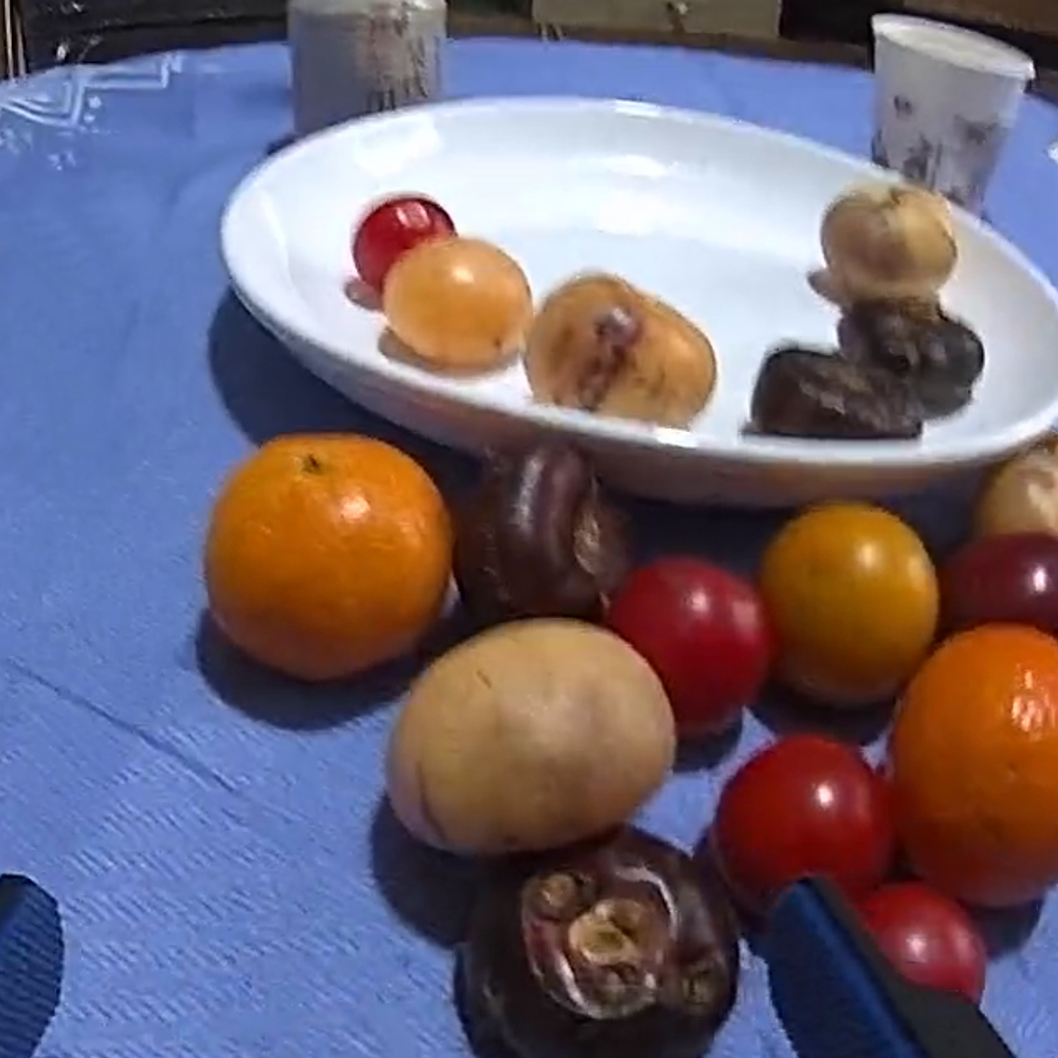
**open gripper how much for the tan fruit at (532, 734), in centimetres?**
It measures about 4.3cm.

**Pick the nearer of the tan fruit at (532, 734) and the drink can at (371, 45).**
The closer one is the tan fruit.

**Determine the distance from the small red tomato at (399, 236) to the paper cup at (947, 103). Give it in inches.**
approx 9.8in

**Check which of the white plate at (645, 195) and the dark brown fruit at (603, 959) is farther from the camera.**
The white plate, I'd say.

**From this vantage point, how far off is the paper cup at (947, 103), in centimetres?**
About 33.3cm.

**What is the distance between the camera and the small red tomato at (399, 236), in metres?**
Roughly 0.274m.

